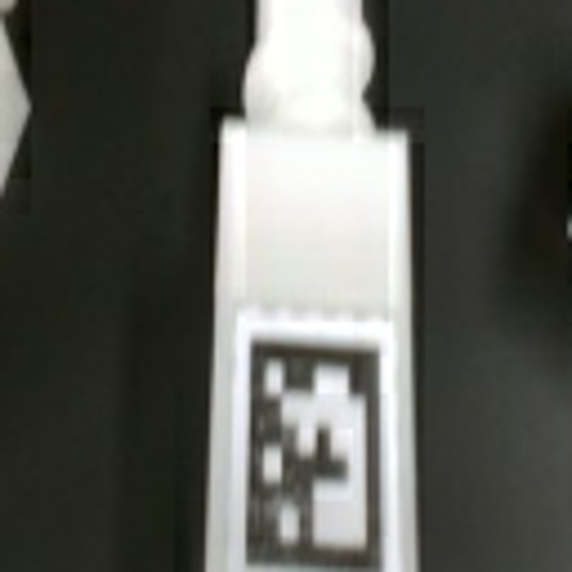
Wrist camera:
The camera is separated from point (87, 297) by 0.14 meters.
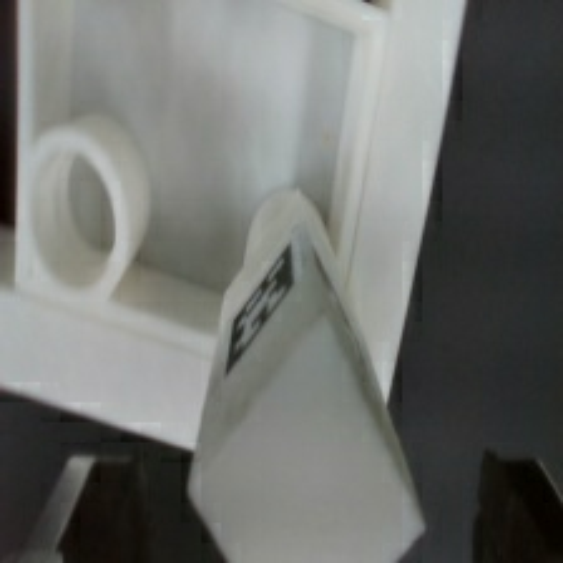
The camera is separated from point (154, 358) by 0.13 meters.
